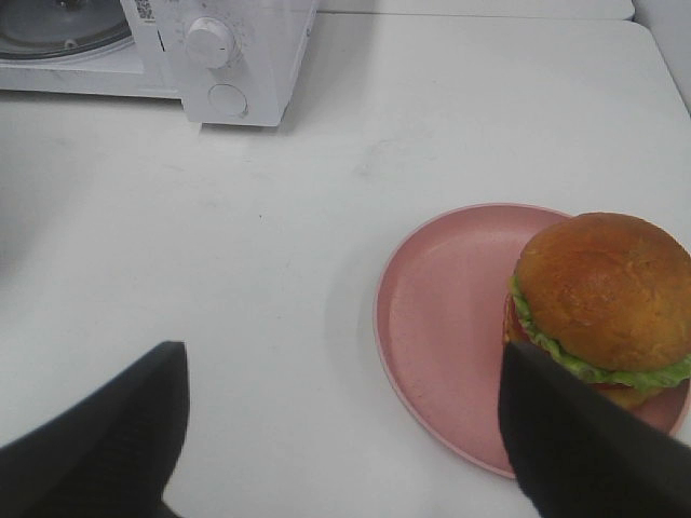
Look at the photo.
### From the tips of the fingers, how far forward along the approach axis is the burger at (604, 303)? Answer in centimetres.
Roughly 14.8 centimetres

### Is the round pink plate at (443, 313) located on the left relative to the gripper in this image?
No

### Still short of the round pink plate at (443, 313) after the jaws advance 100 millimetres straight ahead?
Yes

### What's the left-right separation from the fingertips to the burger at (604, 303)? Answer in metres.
Right: 0.138 metres

